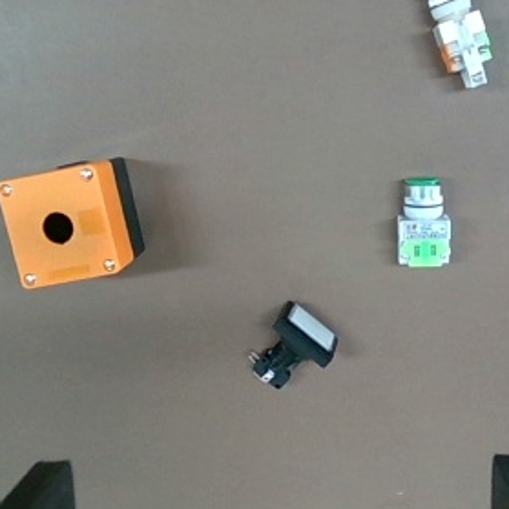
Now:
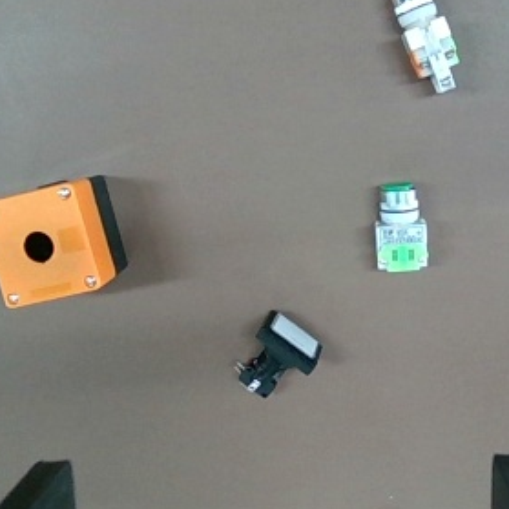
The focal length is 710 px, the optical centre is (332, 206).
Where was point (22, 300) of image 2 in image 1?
[39, 281]
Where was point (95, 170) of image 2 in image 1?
[117, 152]
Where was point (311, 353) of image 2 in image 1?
[327, 345]
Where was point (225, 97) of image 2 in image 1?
[251, 83]
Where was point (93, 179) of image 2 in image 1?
[115, 161]
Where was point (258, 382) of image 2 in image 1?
[272, 373]
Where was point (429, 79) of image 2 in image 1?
[460, 74]
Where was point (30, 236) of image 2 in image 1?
[49, 216]
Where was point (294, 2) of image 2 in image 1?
out of view
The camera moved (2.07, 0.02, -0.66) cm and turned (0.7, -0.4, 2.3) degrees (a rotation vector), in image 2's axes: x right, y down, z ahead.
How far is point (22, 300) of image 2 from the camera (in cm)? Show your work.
Same point in image 1: (39, 281)
Lens distortion: small
Corrected for the turn = (39, 281) rotated by (-0.7, 0.4, -2.3) degrees = (48, 301)
Shift in x = 48 − 22 = 26 px
Pixels from centre = 48 − 332 = -284 px
Depth = (focal length × move right − pixels from centre × move ahead) / shift = (710 × 2.07 − (-284) × (-0.66)) / 26 = (1469.7 − 187.44) / 26 = 1282.26 / 26 = 49.3 cm
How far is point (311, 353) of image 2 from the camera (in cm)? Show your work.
Same point in image 1: (327, 345)
Lens distortion: small
Corrected for the turn = (327, 345) rotated by (-0.7, 0.4, -2.3) degrees = (338, 354)
Shift in x = 338 − 311 = 27 px
Pixels from centre = 338 − 332 = 6 px
Depth = (focal length × move right − pixels from centre × move ahead) / shift = (710 × 2.07 − 6 × (-0.66)) / 27 = (1469.7 − (-3.96)) / 27 = 1473.66 / 27 = 54.6 cm
